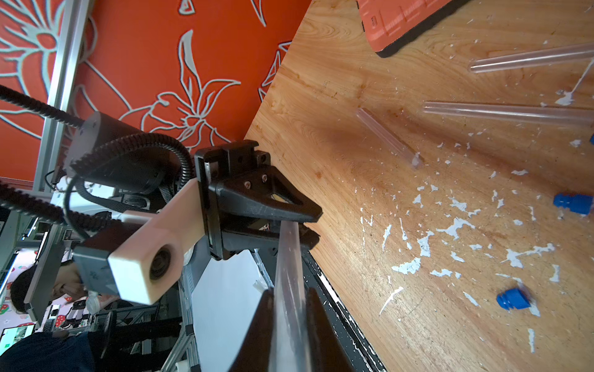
Input: How much distance lies between the surface at 311,25 and the surface at 469,254, point to point? Roughly is fine.
Output: Looks like 0.58 metres.
Input: Depth reading at the surface at 389,48? Roughly is fine.
Output: Maybe 0.36 metres.
Input: Need depth of the surface at 205,32 from the camera. Roughly is fine.
Output: Roughly 0.54 metres.
Input: Pick the farther one: the surface at 469,254 or the surface at 311,25.
Output: It would be the surface at 311,25.
Input: how far the surface at 205,32 from the surface at 389,48
Roughly is fine.
Output: Estimated: 0.45 metres.
Input: The surface at 73,55 is how far from the surface at 355,155? Roughly is fine.
Output: They're about 0.60 metres apart.
Input: Say which is nearer to the lens: the surface at 173,50 or the surface at 355,155.
Output: The closer one is the surface at 355,155.
